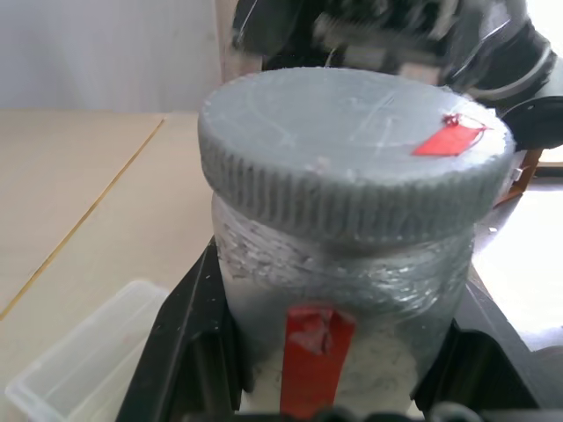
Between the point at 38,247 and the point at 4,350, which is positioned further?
the point at 38,247

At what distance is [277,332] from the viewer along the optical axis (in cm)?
5.8

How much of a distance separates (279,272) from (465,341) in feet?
0.118

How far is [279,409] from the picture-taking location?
67 mm

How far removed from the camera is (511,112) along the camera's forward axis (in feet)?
0.887

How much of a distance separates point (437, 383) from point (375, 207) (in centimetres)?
4.0

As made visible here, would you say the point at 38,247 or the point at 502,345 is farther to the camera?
the point at 38,247

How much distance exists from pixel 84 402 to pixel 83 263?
0.139 metres

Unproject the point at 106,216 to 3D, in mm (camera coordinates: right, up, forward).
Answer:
(-184, -4, 362)

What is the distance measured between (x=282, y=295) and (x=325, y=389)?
0.066 feet

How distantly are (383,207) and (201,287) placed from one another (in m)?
0.038

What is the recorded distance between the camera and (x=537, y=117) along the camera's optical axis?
0.267 m

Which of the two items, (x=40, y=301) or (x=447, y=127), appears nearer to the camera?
(x=447, y=127)

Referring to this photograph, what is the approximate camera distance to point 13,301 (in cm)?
26.8

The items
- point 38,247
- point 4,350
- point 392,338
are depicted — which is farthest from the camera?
point 38,247

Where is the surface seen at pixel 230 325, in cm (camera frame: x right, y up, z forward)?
(-0.9, -2.0, 6.3)

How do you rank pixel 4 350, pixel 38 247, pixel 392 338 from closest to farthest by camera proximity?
pixel 392 338, pixel 4 350, pixel 38 247

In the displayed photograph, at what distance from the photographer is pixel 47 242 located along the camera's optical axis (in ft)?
1.071

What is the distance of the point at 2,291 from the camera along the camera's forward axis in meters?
0.276

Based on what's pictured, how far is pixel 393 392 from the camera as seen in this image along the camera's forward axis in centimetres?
6.3

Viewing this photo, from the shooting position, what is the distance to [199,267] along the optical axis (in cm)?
7.3

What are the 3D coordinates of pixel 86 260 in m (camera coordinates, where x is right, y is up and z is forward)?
(-0.175, -0.043, 0.307)
